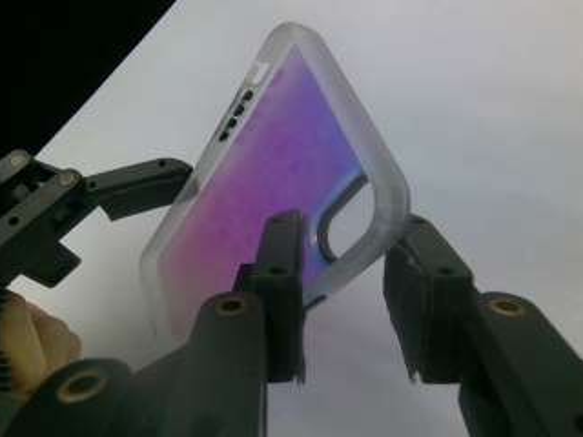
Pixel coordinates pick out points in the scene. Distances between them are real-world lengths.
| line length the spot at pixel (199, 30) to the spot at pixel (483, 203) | 35.2 centimeters. |
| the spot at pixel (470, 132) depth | 22.4 centimeters. |
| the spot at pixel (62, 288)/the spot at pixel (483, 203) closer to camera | The spot at pixel (483, 203). |
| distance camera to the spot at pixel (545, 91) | 21.4 centimeters. |
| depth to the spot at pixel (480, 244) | 19.4 centimeters. |
